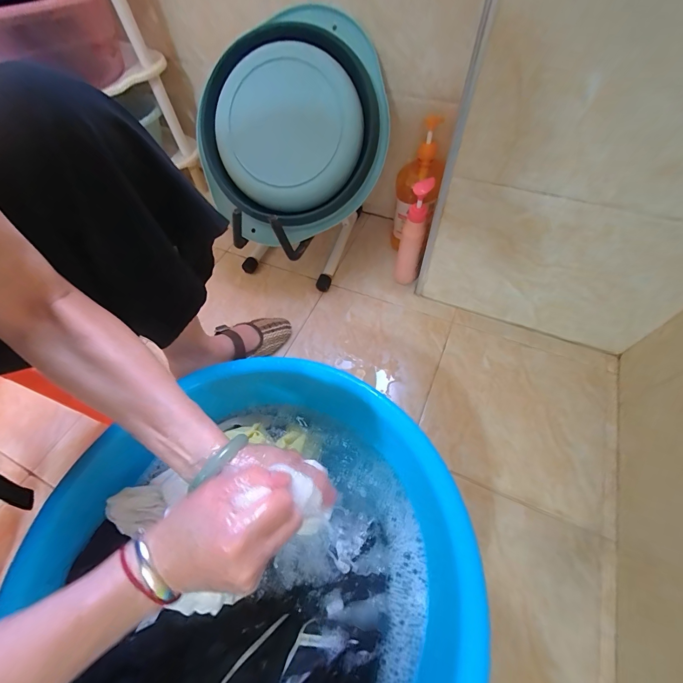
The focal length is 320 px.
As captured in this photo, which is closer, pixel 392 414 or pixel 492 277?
pixel 392 414

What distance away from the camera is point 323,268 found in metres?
0.779

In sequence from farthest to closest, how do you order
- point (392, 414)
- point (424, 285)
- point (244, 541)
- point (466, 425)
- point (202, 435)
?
point (424, 285) > point (466, 425) > point (392, 414) > point (202, 435) > point (244, 541)

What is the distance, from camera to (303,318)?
2.393 feet

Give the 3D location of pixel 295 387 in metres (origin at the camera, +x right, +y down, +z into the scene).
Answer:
(-0.069, 0.069, 0.477)

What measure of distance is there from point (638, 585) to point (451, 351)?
410 millimetres

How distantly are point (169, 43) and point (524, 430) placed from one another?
3.716 ft

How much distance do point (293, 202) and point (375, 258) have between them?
25.7cm

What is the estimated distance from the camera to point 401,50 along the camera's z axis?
0.591m

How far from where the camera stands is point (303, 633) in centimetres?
36.8

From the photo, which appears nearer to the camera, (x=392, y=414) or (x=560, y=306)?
(x=392, y=414)

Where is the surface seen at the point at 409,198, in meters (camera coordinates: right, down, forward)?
(0.142, -0.297, 0.661)

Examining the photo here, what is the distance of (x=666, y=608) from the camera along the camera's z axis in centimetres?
37.4

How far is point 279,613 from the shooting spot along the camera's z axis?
0.378 metres

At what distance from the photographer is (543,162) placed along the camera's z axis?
16.83 inches

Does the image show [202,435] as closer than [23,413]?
Yes

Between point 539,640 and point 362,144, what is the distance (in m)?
0.804

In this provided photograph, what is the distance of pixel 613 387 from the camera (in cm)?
58.7

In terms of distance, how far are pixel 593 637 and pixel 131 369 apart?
0.646 meters

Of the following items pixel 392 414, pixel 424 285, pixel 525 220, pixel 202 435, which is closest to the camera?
pixel 202 435

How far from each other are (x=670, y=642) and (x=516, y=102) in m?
0.657

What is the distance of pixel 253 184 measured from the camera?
613mm

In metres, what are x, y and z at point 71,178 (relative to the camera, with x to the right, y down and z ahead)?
(-0.227, -0.137, 0.267)
